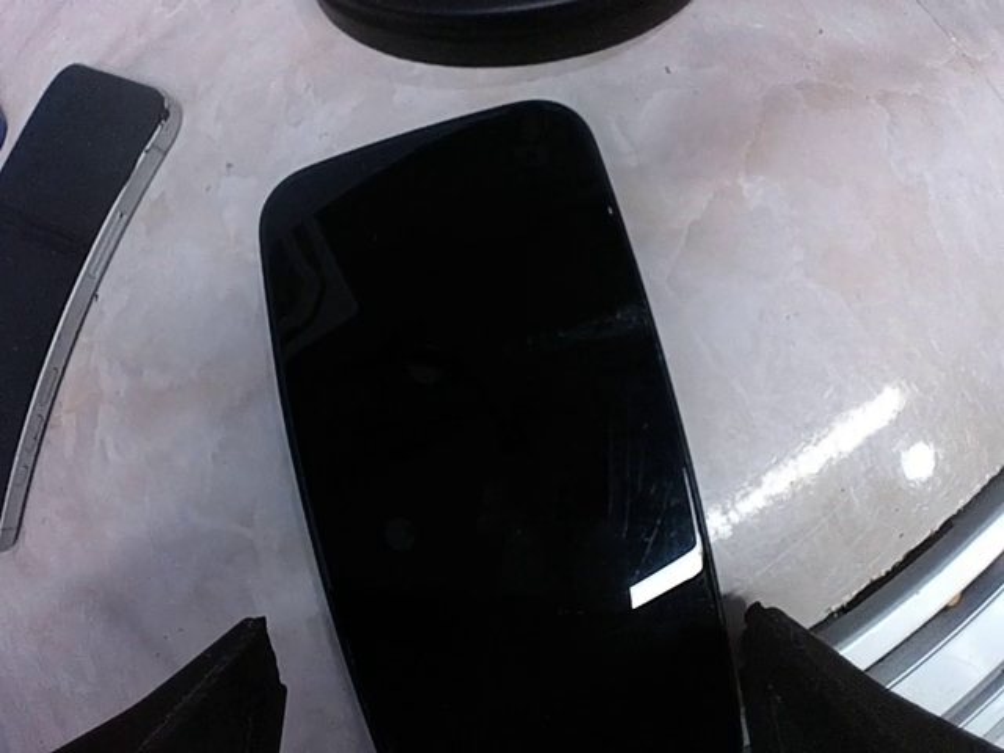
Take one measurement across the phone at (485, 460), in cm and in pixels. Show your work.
Physical span ≈ 7.2 cm
Endpoints: (304, 504), (678, 414)
Span in the image = sqrt((678 - 304)^2 + (504 - 414)^2) = 385 px
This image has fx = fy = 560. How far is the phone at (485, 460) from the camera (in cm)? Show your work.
Distance from the camera = focal length * physical span / span in the image = 560 * 7.2 / 385 = 10.5 cm
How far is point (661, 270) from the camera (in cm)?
10.3
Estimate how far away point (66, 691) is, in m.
0.11
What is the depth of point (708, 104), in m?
0.10
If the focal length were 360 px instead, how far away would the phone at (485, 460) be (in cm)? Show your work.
Distance from the camera = focal length * physical span / span in the image = 360 * 7.2 / 385 = 6.7 cm
